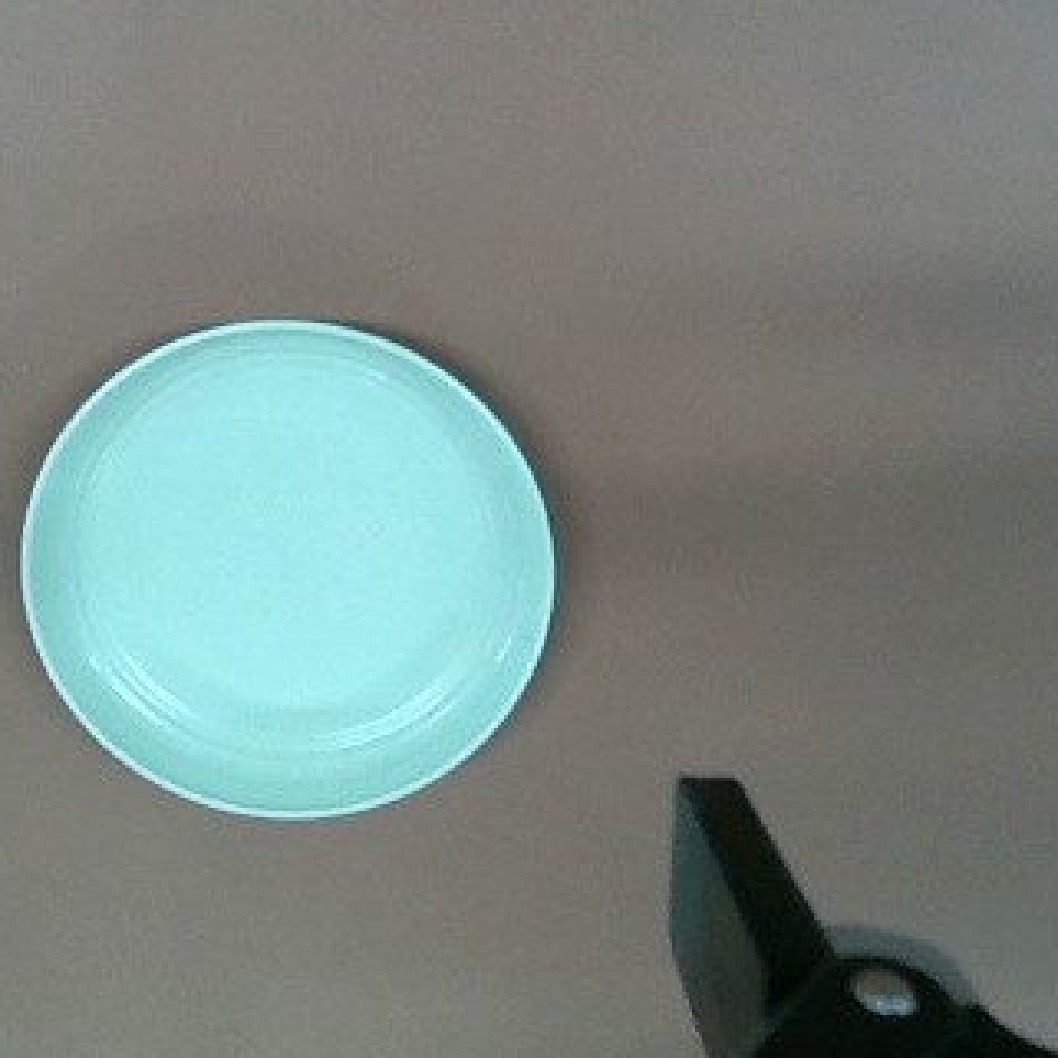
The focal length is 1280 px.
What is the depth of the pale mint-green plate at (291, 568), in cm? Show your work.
Physical span ≈ 19.8 cm
Edge pixels: (24, 568), (552, 568)
Apparent span = 552 - 24 = 528 px
Distance = focal length × physical span / apparent span = 1280 × 19.8 / 528 = 48.0 cm
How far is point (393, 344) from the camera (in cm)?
47.8
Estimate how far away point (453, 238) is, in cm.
46.9
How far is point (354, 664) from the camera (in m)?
0.502
